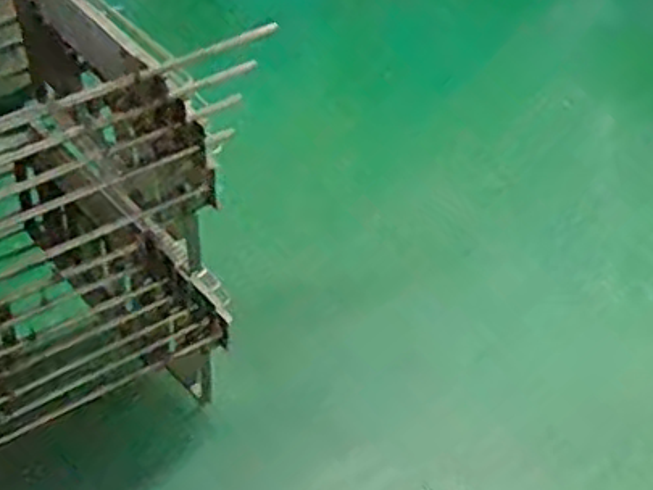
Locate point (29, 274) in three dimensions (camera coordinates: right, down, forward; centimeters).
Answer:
(-46.9, 4.6, 139.9)

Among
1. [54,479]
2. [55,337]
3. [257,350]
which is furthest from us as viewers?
[257,350]

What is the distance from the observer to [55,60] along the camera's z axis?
1688 mm

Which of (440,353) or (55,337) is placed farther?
(440,353)

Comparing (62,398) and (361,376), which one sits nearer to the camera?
(62,398)

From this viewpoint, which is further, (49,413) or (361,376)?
(361,376)

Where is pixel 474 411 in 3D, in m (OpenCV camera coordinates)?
(0.324, 0.369, 2.039)

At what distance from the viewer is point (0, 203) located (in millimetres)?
1286

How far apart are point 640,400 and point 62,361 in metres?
1.327

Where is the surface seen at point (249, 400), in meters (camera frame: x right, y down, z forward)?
(-0.164, 0.329, 1.902)

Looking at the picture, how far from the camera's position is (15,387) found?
148.8cm

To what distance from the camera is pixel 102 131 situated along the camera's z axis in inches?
53.22

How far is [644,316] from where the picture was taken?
7.843ft

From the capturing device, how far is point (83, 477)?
1.765 meters

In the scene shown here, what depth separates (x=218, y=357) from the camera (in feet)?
6.128

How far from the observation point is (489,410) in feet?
6.735

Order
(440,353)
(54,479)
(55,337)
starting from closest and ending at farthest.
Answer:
(55,337), (54,479), (440,353)

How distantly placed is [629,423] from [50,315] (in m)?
1.296

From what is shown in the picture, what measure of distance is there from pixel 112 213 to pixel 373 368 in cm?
78.0

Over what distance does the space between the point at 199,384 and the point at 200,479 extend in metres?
0.202

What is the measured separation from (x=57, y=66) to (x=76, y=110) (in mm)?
438

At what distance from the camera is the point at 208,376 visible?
6.133ft

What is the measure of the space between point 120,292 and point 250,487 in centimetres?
58.4
